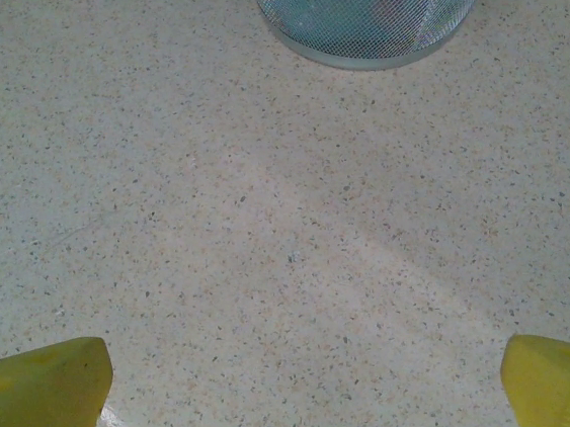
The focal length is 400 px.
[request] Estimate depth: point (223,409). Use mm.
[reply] about 281 millimetres
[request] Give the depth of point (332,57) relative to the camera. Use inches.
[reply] about 13.6 inches
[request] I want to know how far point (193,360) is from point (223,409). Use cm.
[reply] about 4.0 centimetres
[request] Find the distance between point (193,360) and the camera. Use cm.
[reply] about 29.3 centimetres
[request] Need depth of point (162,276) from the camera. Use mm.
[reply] about 314 millimetres
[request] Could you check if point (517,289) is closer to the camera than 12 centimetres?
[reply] nope
